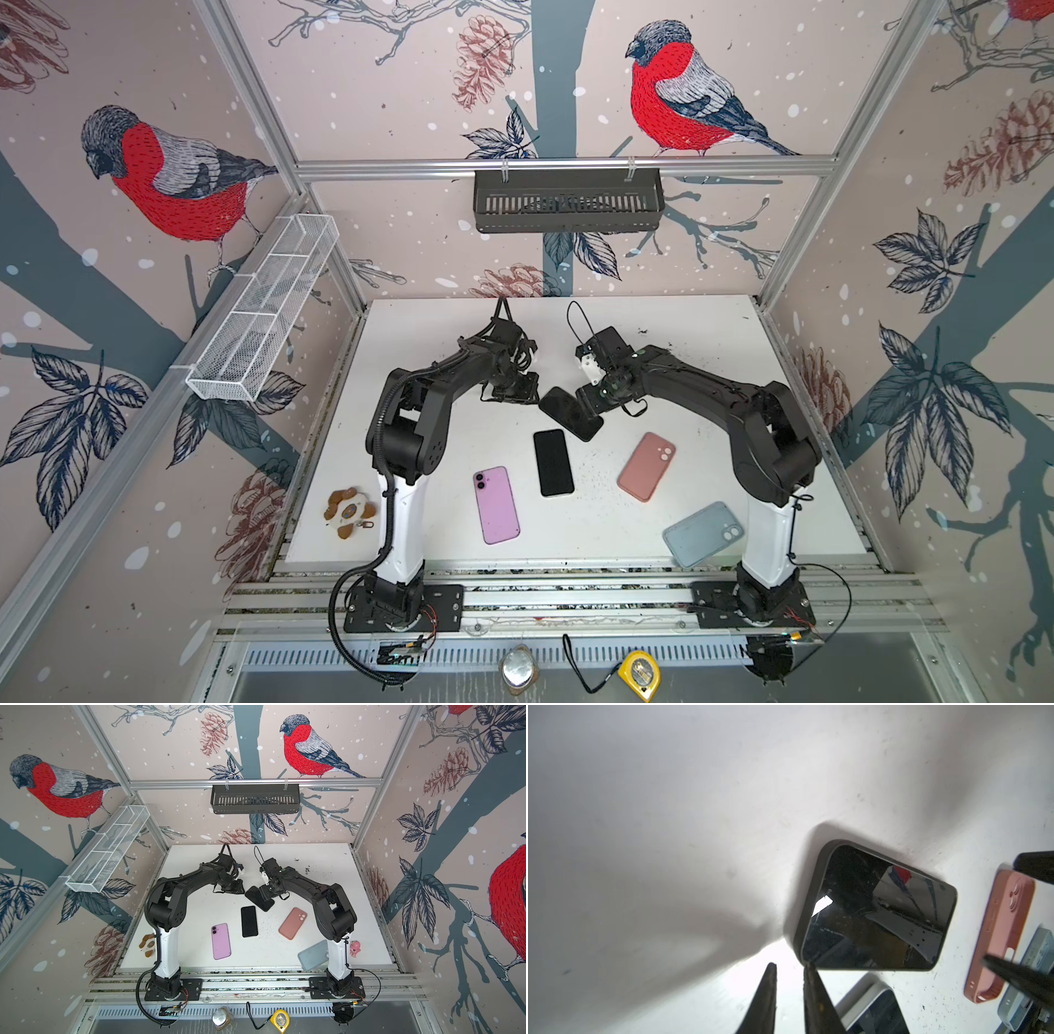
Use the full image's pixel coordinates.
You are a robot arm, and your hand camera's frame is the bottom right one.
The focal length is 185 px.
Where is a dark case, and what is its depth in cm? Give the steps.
Pixel: (808, 898)
Endpoints: (856, 970), (894, 859)
Span in the image = sqrt((894 - 856)^2 + (970 - 859)^2) = 117 px
True span: about 7.5 cm
Distance = focal length * true span / span in the image = 185 * 7.5 / 117 = 11.9 cm
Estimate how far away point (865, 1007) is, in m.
0.135
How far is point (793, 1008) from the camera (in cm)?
12.1
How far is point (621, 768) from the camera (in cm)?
6.9
